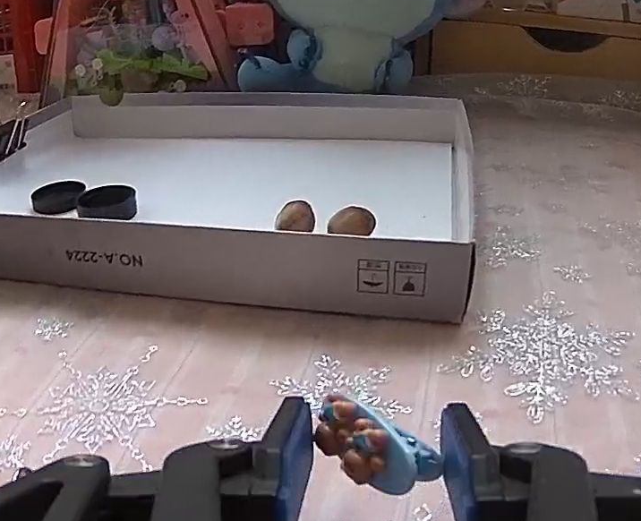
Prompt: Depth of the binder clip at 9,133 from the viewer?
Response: I'd estimate 0.406 m.

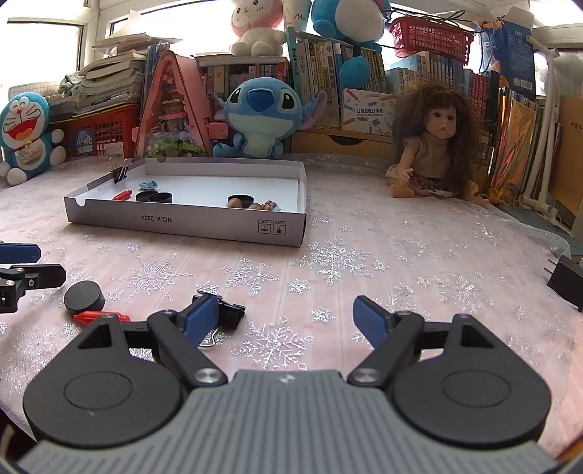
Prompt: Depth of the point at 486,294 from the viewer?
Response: I'd estimate 0.203 m.

